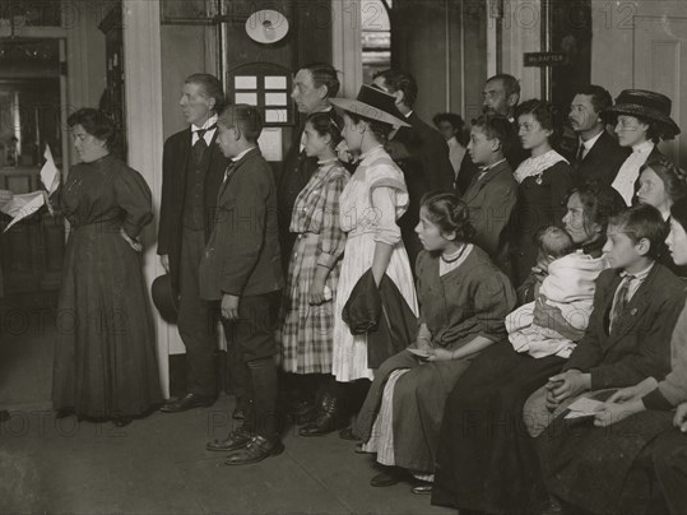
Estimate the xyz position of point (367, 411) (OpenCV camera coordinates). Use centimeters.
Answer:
(10, 65, 390)

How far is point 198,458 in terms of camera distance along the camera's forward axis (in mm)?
4387

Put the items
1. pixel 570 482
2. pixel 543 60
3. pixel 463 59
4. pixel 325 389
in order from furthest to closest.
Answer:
pixel 463 59 → pixel 543 60 → pixel 325 389 → pixel 570 482

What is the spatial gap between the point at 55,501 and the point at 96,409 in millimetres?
1112

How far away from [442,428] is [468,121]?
4853mm

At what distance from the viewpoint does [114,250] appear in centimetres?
497

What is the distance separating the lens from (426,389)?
3.75 metres

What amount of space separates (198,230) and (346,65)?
141 centimetres

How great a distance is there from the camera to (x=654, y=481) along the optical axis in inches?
117

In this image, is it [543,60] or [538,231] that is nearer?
[538,231]

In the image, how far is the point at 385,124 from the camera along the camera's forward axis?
4.42 metres

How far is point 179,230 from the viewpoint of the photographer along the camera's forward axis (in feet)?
16.7

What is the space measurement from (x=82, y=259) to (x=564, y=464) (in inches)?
112

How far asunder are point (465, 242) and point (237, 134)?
1.19 metres

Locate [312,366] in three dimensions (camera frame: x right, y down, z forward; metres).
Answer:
(-0.15, 0.55, 4.69)

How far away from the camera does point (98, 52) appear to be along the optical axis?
9074 millimetres

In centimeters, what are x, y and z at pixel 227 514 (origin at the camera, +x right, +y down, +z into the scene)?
(-46, 102, 369)

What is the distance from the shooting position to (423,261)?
13.4 ft

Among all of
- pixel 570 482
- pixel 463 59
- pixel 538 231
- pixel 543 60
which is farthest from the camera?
pixel 463 59

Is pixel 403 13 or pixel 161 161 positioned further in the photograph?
pixel 403 13

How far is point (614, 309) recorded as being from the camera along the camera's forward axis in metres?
3.42

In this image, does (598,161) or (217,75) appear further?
(217,75)

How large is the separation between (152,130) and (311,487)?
2.40 metres
